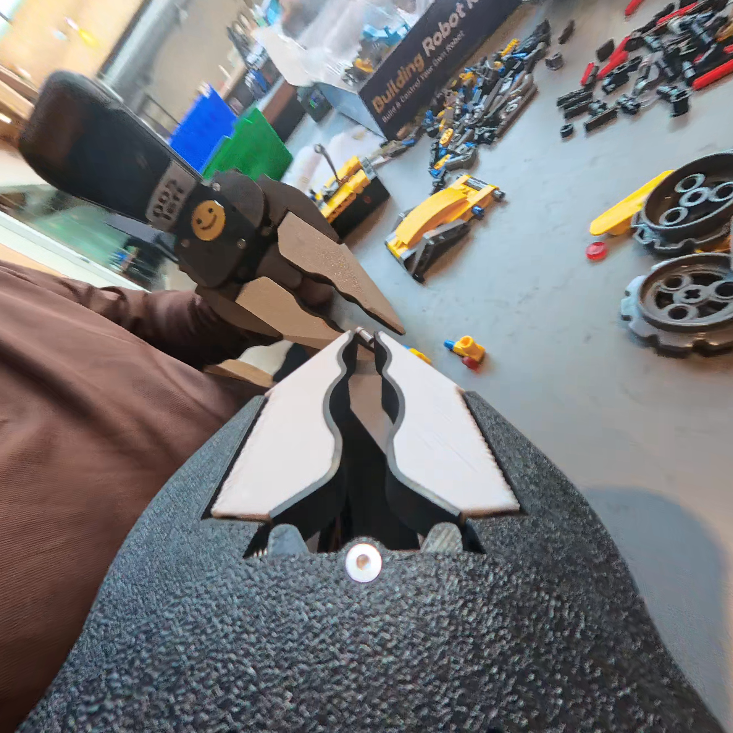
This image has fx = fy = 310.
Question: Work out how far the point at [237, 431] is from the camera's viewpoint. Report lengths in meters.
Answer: 0.083 m

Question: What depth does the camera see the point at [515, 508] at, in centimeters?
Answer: 6.5 cm

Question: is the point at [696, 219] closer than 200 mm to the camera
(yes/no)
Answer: Yes

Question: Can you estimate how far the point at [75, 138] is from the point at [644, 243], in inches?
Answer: 9.3 in

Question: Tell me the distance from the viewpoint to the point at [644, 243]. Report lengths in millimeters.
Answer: 131 mm

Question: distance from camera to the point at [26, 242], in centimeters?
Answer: 360.6 cm

